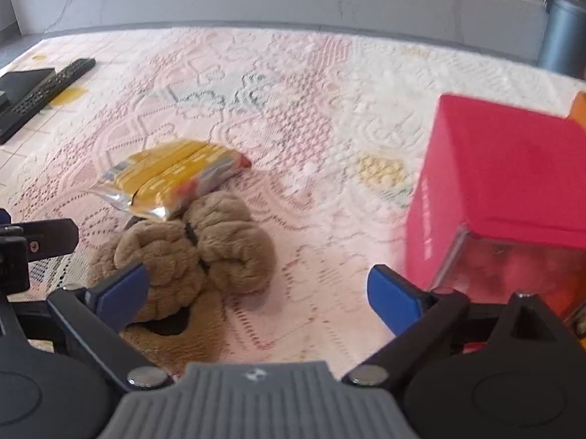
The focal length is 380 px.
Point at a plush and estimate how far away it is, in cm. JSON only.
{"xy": [202, 257], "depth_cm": 23.2}
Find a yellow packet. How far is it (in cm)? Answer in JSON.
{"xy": [160, 181], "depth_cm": 27.4}
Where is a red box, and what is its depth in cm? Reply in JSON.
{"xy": [517, 203], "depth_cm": 14.6}
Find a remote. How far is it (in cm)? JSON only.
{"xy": [20, 112], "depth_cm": 44.6}
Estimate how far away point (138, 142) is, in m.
0.389
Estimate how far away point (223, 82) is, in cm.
46.9
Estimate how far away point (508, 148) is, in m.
0.173
